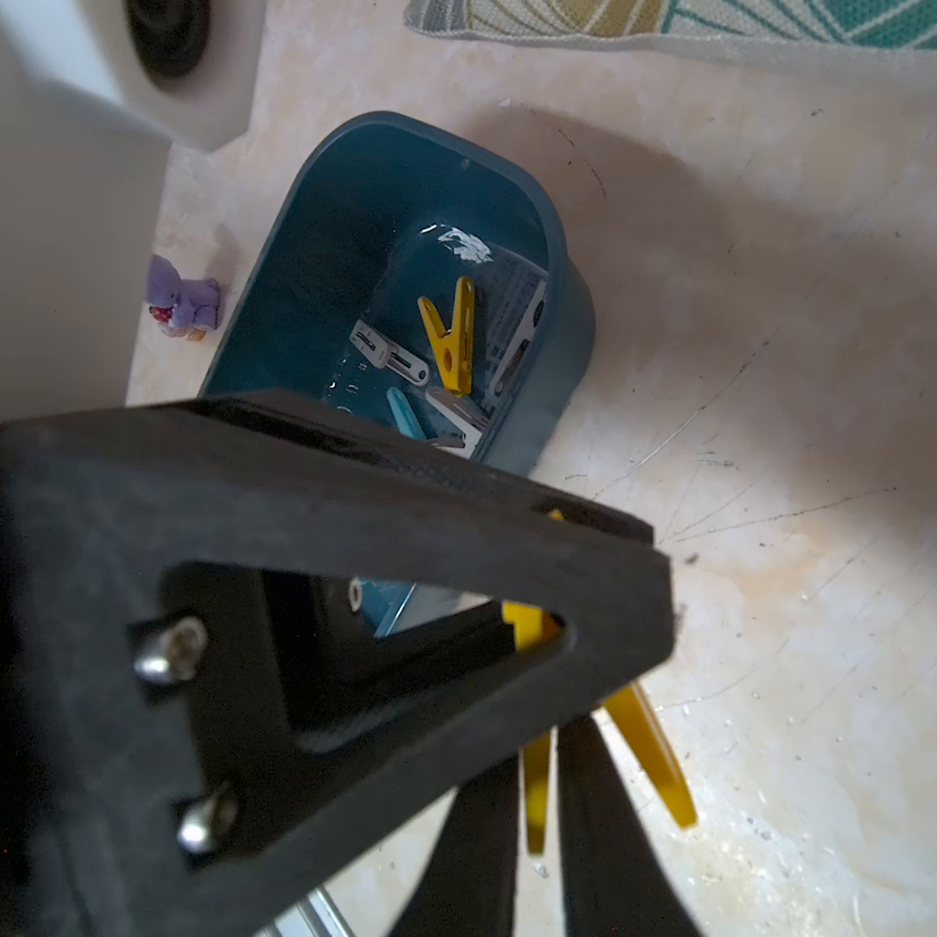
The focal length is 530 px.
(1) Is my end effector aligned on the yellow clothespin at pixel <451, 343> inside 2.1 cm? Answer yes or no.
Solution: no
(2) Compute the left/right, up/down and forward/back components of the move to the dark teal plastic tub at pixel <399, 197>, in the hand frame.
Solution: left 7.4 cm / up 8.1 cm / forward 23.8 cm
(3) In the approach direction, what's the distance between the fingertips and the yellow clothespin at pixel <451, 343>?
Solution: 19.3 cm
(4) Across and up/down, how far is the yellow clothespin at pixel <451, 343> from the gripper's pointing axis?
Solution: left 4.5 cm / up 2.2 cm
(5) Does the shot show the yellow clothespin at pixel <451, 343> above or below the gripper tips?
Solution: above
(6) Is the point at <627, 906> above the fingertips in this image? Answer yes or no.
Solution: no
